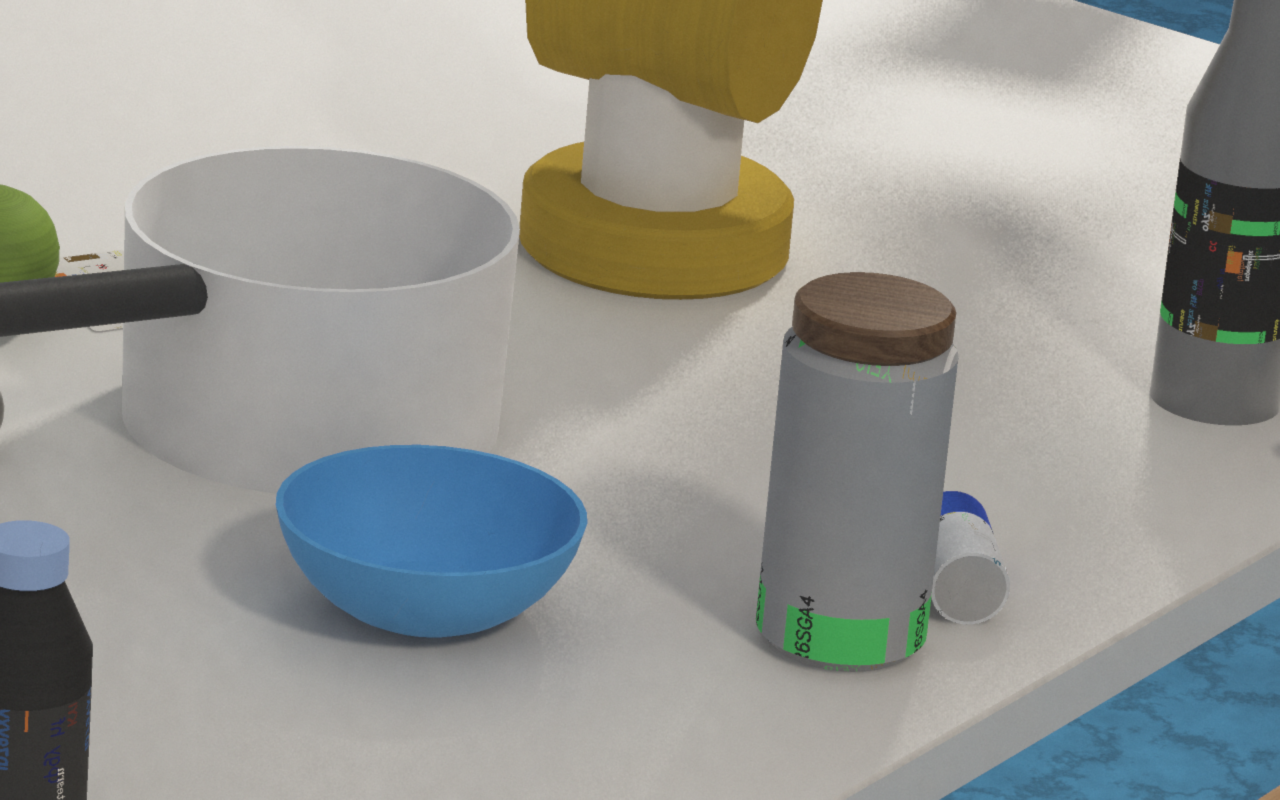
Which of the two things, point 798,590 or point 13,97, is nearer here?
point 798,590

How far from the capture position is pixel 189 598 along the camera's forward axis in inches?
82.03

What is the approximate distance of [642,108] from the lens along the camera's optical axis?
240.8 centimetres

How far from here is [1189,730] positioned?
408.9 cm

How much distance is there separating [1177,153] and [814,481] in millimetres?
675

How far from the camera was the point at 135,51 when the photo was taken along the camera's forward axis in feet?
8.77

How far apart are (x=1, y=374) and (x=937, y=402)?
468mm

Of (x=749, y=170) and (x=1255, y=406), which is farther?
(x=749, y=170)

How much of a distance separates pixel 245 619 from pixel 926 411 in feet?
0.94

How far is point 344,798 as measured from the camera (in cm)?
193.7

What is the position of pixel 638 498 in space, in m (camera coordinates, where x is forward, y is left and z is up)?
(2.209, 0.001, -0.042)

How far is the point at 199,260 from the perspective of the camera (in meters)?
2.29

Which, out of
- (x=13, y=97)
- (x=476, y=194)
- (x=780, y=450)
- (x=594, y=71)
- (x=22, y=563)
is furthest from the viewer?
(x=13, y=97)

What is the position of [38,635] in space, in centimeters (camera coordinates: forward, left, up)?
(180.1, 21.0, -8.2)

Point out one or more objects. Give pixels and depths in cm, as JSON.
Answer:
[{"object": "pot", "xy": [296, 350], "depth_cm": 215.5}, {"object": "bowl", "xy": [429, 535], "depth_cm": 212.8}]

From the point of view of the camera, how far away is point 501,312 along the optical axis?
221.0 cm

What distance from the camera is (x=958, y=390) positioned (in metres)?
2.35

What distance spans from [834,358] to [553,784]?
20.4cm
